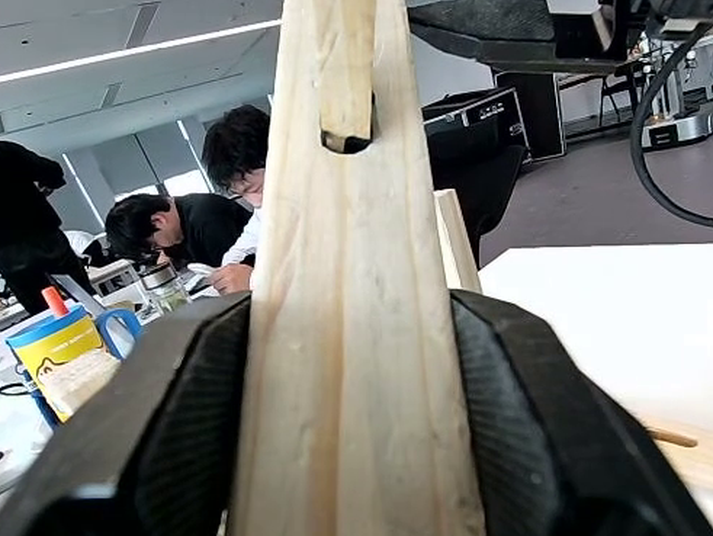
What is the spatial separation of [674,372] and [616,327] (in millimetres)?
88

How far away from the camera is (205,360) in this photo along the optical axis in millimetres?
67

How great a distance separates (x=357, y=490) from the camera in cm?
6.9

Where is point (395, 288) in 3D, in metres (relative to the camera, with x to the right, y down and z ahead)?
(0.008, 0.004, 0.085)

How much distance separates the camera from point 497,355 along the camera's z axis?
6.6 centimetres

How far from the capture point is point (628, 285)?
1.697 ft

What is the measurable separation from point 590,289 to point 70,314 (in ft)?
2.023

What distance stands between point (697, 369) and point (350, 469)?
0.406 metres

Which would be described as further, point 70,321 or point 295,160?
point 70,321

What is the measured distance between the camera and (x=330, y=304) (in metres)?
0.083

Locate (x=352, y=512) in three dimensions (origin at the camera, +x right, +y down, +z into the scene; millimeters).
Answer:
(-1, 38, 67)

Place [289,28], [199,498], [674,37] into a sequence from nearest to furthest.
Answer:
1. [199,498]
2. [289,28]
3. [674,37]

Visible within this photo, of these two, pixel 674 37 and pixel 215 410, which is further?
pixel 674 37

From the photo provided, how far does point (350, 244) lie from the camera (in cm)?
8.9

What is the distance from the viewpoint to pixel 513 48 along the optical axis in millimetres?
150

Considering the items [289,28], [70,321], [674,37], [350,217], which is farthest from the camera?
[70,321]

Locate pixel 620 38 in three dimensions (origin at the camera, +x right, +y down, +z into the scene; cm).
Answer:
(9.3, -8.1, 15.8)

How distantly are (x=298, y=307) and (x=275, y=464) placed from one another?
2.7 centimetres

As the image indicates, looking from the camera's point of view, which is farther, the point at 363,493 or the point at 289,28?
the point at 289,28

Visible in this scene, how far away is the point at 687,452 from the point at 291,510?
307 mm

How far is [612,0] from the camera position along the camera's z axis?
0.156m

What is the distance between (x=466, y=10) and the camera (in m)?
0.148

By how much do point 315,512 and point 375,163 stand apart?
0.069 metres
